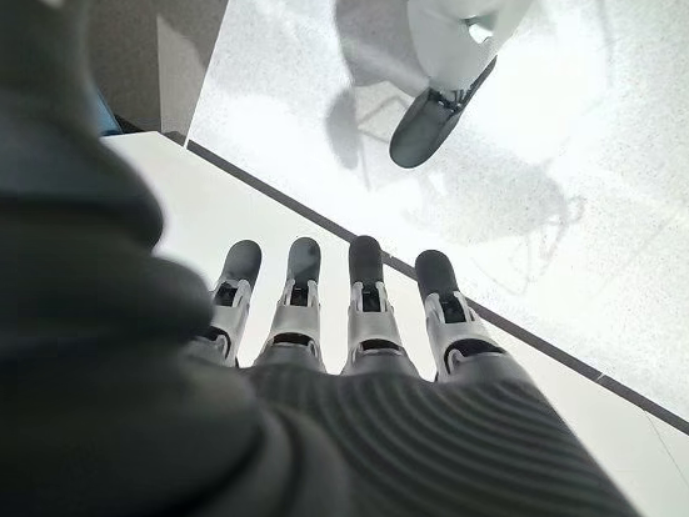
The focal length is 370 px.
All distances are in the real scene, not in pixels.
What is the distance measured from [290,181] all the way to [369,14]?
0.820 feet

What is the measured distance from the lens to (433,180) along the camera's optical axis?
21.59 inches

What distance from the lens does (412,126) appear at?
0.514m

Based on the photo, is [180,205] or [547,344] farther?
[547,344]

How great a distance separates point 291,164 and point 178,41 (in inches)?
10.04

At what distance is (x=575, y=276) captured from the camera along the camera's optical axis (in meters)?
0.550

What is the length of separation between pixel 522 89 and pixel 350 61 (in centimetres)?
22.1

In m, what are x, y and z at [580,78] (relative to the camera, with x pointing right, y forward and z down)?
(0.275, 0.467, -0.212)

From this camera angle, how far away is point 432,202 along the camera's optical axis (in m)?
0.560

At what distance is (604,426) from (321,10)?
2.029 feet

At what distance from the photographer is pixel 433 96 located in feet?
1.619

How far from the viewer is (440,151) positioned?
53.4 cm

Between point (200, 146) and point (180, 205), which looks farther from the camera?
point (200, 146)

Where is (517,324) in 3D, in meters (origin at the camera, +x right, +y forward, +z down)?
(0.257, 0.591, 0.099)

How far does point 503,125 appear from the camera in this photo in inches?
19.89

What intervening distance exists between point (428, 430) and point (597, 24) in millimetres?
549

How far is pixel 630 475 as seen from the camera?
0.394 meters

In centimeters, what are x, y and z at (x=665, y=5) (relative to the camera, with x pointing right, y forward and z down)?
(34.6, 42.7, -27.3)

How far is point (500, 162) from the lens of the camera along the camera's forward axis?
0.521 m

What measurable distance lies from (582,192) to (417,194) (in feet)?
0.667
